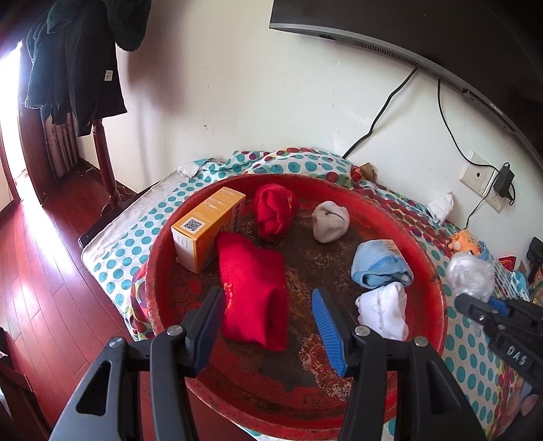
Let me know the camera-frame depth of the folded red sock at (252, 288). 14.7 centimetres
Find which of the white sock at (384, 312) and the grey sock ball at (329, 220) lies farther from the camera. the grey sock ball
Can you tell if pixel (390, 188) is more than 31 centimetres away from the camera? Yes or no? yes
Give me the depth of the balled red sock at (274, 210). 20.5 centimetres
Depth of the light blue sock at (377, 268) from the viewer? 18.7 centimetres
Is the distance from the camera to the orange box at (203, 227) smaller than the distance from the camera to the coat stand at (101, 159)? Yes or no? yes
